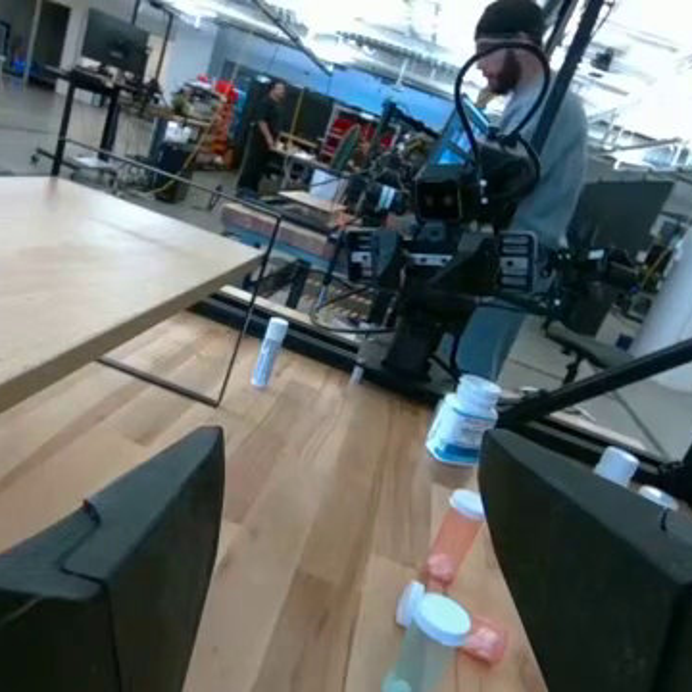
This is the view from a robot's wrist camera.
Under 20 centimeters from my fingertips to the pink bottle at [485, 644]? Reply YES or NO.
NO.
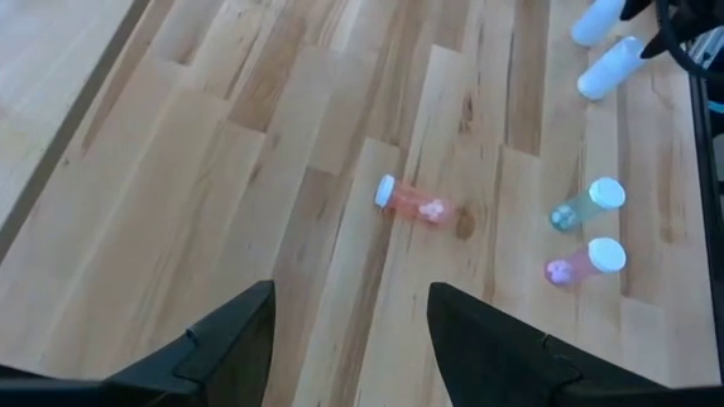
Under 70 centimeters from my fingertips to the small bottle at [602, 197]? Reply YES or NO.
YES.
